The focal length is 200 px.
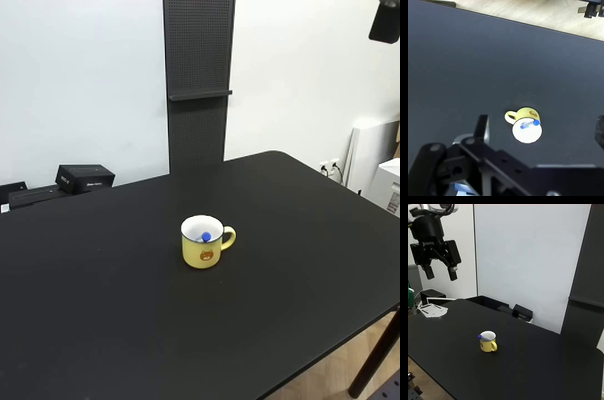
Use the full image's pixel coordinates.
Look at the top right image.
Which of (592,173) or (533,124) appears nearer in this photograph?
(592,173)

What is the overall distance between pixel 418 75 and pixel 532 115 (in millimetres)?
410

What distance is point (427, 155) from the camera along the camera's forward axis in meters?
0.10

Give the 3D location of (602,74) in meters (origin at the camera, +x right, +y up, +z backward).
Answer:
(0.301, 0.074, -0.624)

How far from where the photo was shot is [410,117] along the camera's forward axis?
75.6cm

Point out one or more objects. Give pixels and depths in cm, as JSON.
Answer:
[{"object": "blue marker", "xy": [527, 124], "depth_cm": 61.6}, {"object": "yellow mug", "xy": [525, 113], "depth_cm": 64.2}]

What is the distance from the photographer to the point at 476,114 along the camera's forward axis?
2.373 ft

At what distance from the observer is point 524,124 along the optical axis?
2.031 feet

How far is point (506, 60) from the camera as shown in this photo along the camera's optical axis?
0.63 metres

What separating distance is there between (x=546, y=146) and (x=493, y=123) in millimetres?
218

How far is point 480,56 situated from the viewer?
636mm

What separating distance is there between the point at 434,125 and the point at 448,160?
0.70m

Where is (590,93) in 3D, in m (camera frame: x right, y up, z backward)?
(0.275, 0.013, -0.653)

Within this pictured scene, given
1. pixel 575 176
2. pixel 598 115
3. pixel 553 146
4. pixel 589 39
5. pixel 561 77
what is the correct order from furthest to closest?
pixel 553 146, pixel 598 115, pixel 561 77, pixel 589 39, pixel 575 176

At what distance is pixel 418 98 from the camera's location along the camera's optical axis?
720mm

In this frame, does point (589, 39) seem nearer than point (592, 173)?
No

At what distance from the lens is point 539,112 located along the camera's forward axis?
697 mm

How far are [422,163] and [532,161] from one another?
2.429 ft
